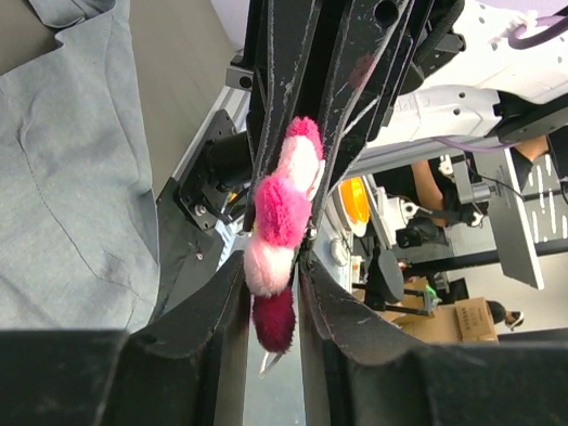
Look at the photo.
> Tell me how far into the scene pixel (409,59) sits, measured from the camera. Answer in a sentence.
That's 18 cm.
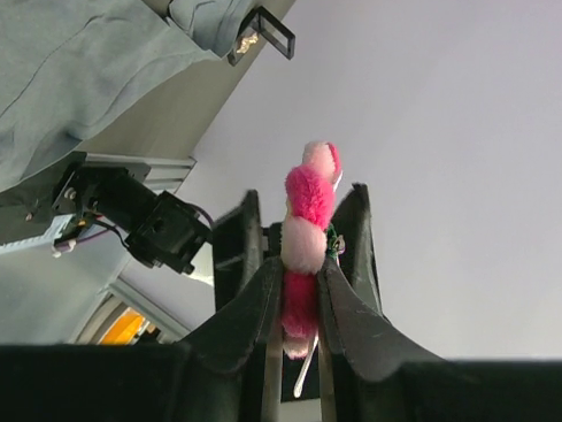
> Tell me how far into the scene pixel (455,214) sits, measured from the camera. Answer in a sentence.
That's 82 cm.
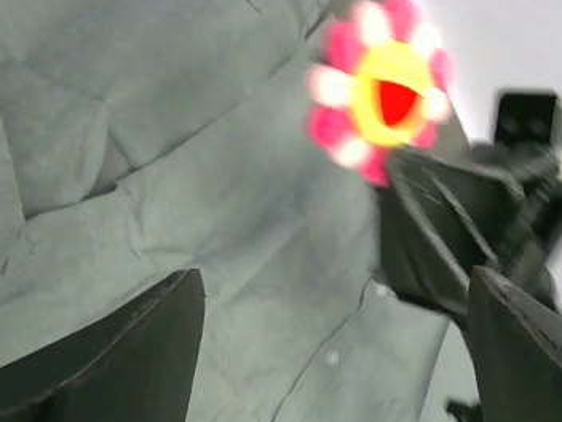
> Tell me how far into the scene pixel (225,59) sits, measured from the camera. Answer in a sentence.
That's 41 cm.
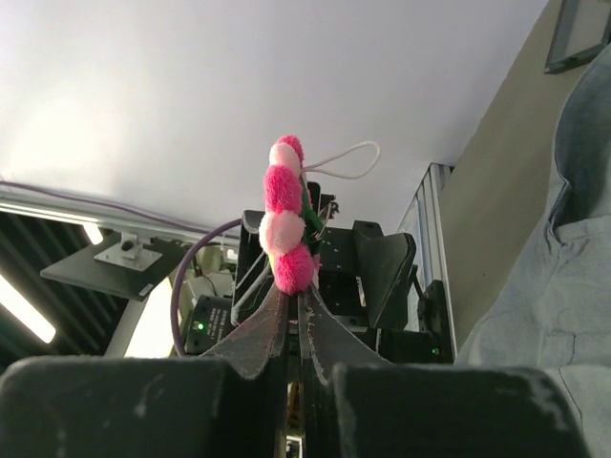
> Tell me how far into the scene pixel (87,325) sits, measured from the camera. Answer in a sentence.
That's 347 cm.
